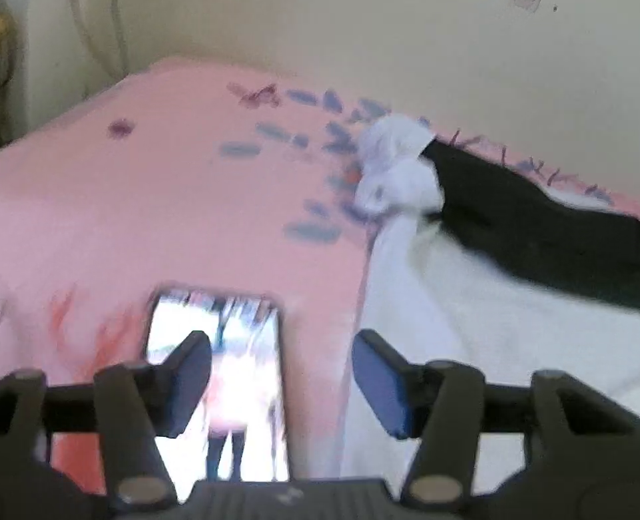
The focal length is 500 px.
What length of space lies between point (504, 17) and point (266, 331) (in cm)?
49.2

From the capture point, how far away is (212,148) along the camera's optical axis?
410 millimetres

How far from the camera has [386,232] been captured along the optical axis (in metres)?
0.349

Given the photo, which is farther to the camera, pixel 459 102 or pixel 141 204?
pixel 459 102

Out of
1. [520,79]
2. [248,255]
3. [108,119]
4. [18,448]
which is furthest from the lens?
[520,79]

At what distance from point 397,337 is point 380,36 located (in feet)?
1.402

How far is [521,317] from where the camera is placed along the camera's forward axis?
319 millimetres

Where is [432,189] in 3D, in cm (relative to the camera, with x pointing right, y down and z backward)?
(8.1, -5.0, -35.1)

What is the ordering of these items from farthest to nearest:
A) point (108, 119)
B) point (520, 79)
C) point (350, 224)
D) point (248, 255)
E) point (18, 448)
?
point (520, 79) > point (108, 119) > point (350, 224) > point (248, 255) > point (18, 448)

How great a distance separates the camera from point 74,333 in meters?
0.230

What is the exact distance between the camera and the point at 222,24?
0.583m

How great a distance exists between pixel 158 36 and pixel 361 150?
0.369 meters

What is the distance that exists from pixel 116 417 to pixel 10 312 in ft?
0.643

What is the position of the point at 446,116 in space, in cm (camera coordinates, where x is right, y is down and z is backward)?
(16.4, -18.2, -60.9)

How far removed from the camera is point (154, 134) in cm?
41.1

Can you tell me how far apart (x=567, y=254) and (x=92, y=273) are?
13.85 inches

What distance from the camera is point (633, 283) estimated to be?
1.230 feet

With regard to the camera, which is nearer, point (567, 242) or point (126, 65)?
point (567, 242)

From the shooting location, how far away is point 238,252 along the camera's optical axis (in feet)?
1.008

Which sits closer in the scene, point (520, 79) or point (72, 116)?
point (72, 116)

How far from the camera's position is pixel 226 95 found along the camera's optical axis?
0.509m

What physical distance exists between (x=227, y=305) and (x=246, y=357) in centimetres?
3.8

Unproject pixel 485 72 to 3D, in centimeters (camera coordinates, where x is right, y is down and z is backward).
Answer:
(20.9, -22.8, -56.7)
